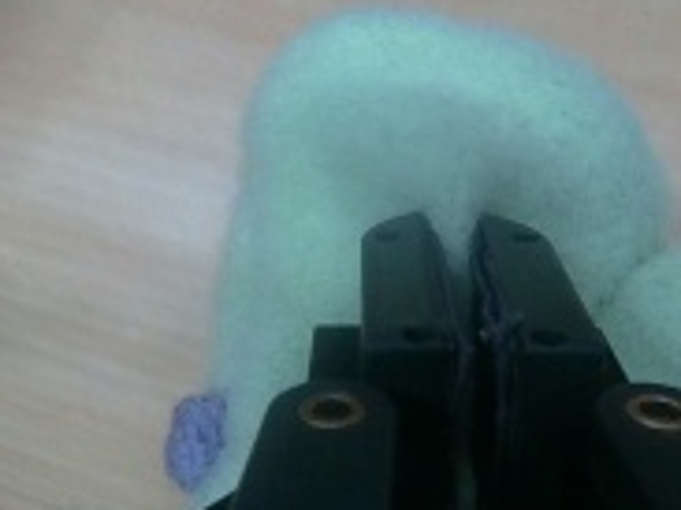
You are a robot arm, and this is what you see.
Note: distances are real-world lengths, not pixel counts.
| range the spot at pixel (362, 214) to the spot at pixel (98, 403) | 4.0 in |
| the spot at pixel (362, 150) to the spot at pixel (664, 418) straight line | 2.0 in |
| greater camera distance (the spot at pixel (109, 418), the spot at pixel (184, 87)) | the spot at pixel (184, 87) |
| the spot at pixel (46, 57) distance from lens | 9.1 in |
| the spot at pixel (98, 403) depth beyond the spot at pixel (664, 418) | 4.3 in |
